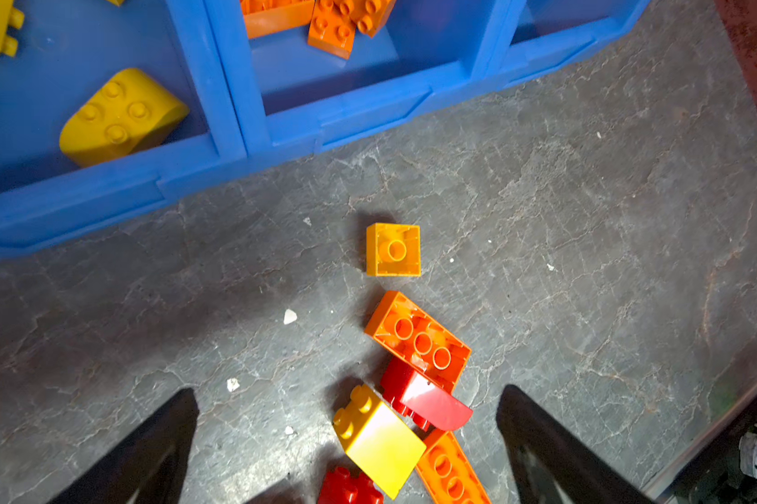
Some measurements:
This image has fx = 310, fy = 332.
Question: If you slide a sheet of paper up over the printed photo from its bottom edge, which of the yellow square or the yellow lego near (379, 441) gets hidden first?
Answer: The yellow lego

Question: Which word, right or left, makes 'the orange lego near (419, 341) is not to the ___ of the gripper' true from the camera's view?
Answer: Left

